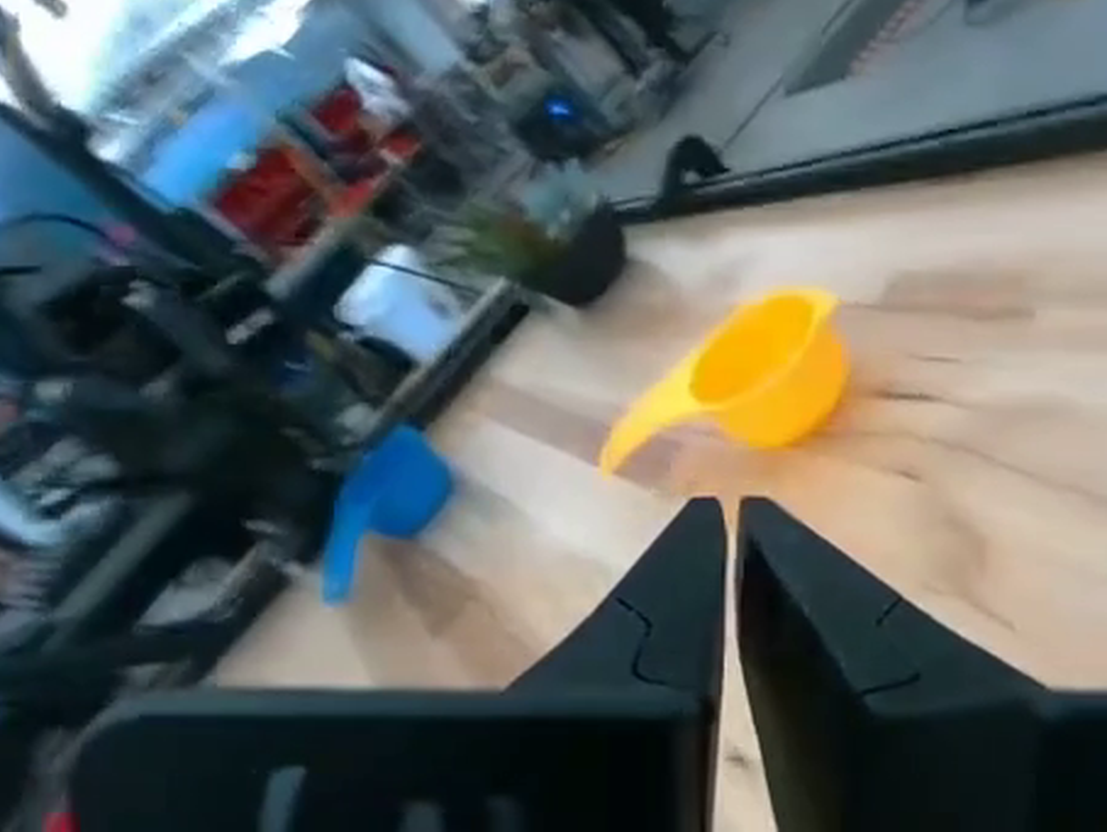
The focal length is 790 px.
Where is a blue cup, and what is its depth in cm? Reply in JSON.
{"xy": [393, 494], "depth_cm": 55.5}
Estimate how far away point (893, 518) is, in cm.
29.4
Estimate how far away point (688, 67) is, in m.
4.923
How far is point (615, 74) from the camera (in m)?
4.798
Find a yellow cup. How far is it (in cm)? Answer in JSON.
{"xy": [761, 406], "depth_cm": 34.1}
